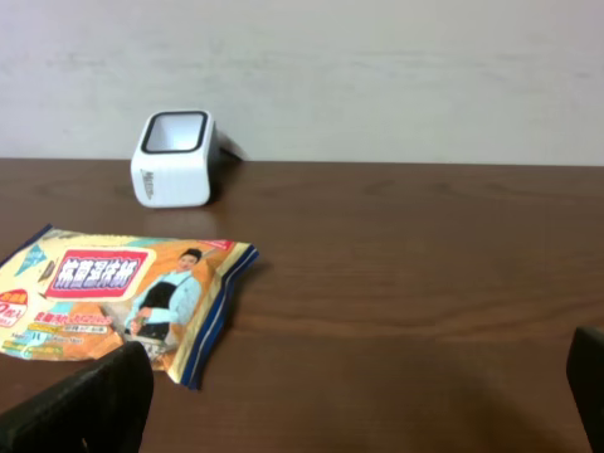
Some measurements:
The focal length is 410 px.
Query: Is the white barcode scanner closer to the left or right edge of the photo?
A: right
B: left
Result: B
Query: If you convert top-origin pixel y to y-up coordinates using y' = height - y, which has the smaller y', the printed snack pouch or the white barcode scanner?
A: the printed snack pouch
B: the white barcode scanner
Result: A
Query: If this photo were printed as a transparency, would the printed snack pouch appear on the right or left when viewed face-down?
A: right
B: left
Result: A
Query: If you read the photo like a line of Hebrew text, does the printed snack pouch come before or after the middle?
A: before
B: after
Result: B
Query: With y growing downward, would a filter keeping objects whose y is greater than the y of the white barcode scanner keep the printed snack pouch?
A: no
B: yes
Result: B
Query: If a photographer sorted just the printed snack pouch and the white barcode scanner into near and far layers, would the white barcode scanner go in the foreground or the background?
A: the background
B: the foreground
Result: A
